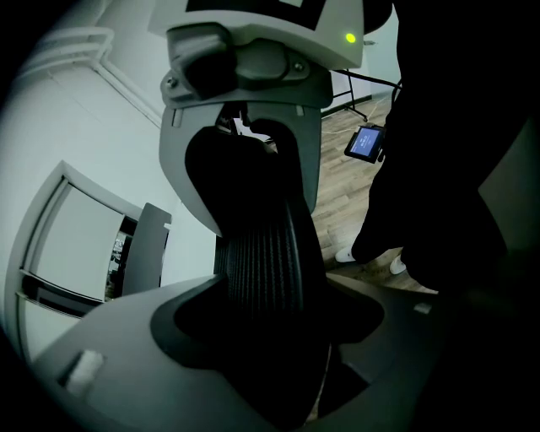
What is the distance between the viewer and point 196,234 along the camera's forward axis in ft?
2.23

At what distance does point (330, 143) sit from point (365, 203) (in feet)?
3.25

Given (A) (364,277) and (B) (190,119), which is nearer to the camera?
(B) (190,119)

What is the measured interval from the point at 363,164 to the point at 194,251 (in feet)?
5.57

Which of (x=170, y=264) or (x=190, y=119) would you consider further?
(x=170, y=264)

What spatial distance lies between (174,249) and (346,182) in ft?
5.29

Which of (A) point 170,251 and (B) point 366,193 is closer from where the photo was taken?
(A) point 170,251

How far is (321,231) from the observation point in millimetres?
1126

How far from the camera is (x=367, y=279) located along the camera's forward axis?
0.79m

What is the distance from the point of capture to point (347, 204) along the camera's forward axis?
1.09m

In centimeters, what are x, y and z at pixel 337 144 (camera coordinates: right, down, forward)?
(87.7, -90.1, 141.3)

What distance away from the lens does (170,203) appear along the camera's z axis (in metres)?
1.02

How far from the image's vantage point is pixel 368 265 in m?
0.82

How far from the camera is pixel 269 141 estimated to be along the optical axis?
2010mm

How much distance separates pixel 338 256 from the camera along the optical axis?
3.017ft

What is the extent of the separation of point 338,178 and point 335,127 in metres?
0.99

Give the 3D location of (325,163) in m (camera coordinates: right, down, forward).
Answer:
(0.661, -0.612, 1.395)

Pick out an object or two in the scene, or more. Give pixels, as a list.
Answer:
- office chair [261,245]
